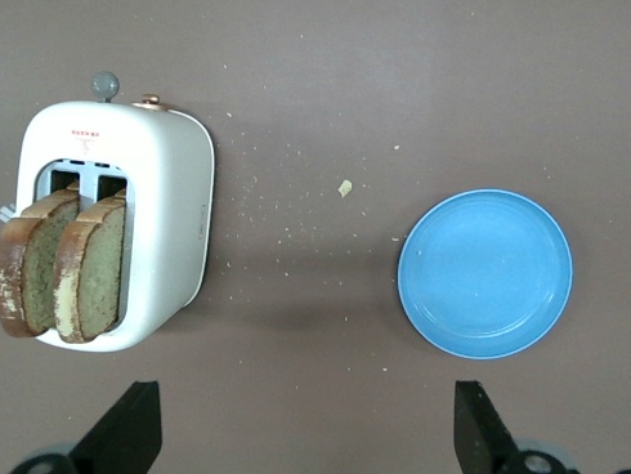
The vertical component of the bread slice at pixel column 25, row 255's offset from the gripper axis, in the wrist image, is 0.006m up.
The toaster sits 0.420m from the camera.
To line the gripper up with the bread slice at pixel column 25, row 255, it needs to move 0.221m to the left.
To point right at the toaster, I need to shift 0.152m to the left and 0.083m up.
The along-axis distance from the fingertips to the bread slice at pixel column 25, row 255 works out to 0.199m.
